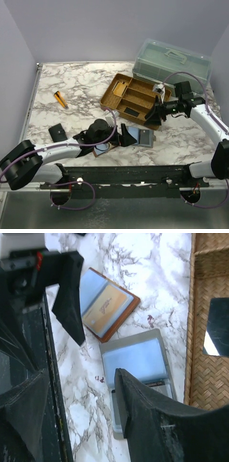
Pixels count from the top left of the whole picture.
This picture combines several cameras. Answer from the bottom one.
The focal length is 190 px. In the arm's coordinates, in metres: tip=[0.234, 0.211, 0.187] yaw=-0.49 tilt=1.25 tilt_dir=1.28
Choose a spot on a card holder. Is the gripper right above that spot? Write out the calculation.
Card holder: pixel (107, 312)
Going straight down, the gripper lands at: (143, 391)
Error right in the picture: about -0.048 m
Error up in the picture: about 0.145 m
Picture right, in the arm's axes = (cos(yaw), sin(yaw)) = (cos(-0.49), sin(-0.49)) = (0.882, -0.471)
Picture up, in the arm's axes = (-sin(yaw), cos(yaw)) = (0.471, 0.882)
Move = error right * picture right + error up * picture up = -0.048 * (0.882, -0.471) + 0.145 * (0.471, 0.882) = (0.026, 0.150) m
New position = tip + move = (0.234, 0.211) + (0.026, 0.150) = (0.260, 0.361) m
Distance to move = sqrt(0.026^2 + 0.150^2) = 0.152 m
Lined up (within 0.02 m)? 0.152 >= 0.02, so no
